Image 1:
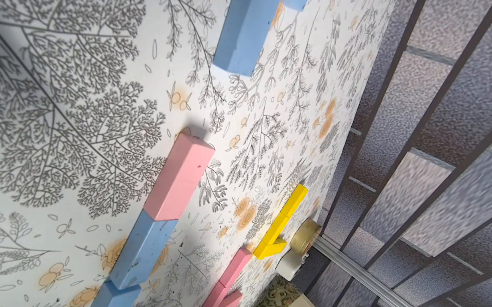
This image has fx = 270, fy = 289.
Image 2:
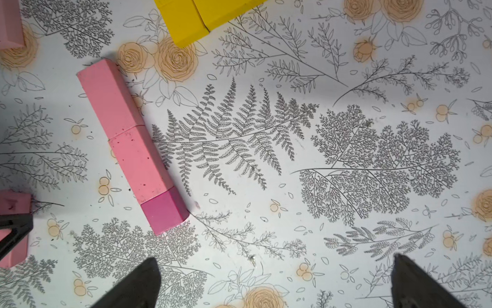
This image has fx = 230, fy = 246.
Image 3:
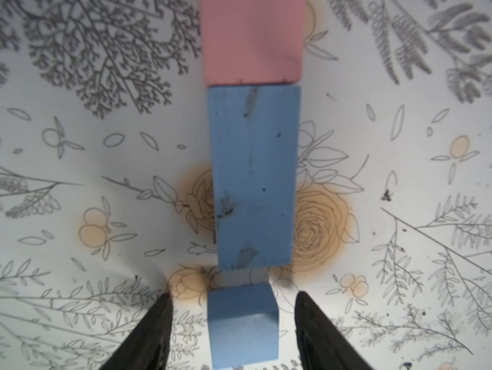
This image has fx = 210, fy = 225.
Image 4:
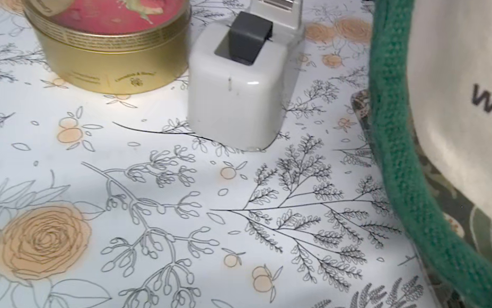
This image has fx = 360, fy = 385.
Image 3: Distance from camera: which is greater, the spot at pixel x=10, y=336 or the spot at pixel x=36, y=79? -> The spot at pixel x=10, y=336
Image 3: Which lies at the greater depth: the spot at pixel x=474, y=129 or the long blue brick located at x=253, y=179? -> The spot at pixel x=474, y=129
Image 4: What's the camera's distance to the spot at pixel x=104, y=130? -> 243 mm
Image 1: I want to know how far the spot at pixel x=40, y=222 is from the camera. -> 127 mm
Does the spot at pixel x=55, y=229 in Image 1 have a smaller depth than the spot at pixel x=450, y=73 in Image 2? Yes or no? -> Yes
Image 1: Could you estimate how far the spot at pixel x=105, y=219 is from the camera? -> 163 mm
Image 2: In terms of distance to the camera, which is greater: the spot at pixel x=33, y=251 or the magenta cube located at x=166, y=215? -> The spot at pixel x=33, y=251
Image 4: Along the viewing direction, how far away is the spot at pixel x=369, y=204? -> 218 mm
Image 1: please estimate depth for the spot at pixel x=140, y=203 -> 182 mm
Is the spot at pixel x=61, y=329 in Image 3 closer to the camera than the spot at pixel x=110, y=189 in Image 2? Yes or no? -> Yes
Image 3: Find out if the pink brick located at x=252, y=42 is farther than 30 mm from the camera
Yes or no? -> Yes
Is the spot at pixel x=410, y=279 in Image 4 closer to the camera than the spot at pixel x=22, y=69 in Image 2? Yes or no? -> Yes
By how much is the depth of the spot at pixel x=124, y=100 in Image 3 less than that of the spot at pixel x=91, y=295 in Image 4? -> 108 mm
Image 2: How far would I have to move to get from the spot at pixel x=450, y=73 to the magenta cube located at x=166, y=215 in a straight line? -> 292 mm
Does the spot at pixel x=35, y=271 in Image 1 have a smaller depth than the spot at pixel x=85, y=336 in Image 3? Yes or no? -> No
